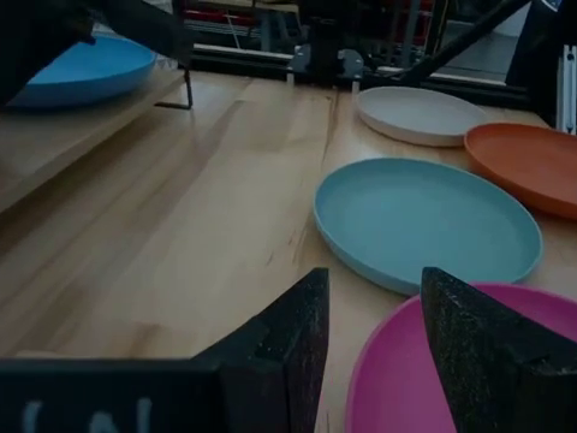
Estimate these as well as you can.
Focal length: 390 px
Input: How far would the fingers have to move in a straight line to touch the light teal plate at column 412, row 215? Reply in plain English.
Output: Distance from the fingertips to the light teal plate: 24.3 cm.
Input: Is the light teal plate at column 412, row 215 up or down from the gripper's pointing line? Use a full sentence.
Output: Move the gripper down.
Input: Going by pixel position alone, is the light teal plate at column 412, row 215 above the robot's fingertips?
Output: Yes.
